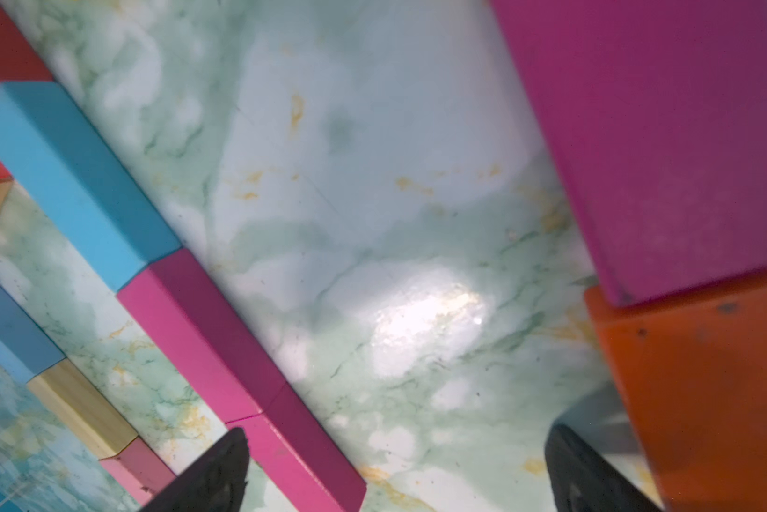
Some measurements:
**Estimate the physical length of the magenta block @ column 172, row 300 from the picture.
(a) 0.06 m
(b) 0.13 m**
a

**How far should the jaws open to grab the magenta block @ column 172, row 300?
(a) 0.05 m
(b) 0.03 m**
b

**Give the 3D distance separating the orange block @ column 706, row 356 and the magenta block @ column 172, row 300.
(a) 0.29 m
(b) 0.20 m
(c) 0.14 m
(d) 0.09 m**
c

